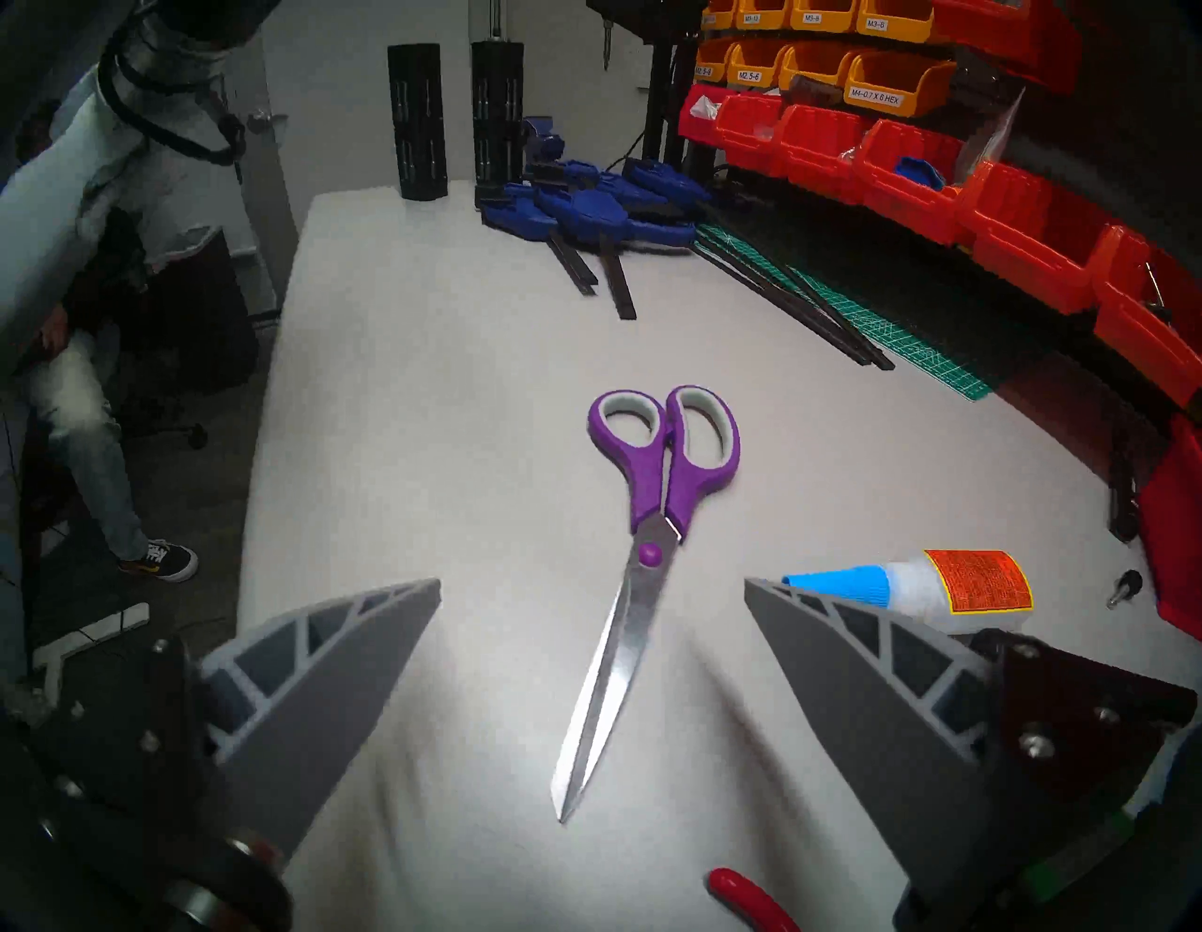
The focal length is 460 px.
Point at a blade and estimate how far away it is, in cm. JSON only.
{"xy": [627, 626], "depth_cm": 16.1}
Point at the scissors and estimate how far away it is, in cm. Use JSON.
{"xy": [661, 522], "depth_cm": 18.8}
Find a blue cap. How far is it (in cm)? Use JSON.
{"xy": [861, 584], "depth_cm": 15.7}
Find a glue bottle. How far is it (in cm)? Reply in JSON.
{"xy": [961, 590], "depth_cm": 15.2}
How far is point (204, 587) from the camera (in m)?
1.050
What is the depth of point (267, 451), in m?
0.218
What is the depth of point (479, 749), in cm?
12.8
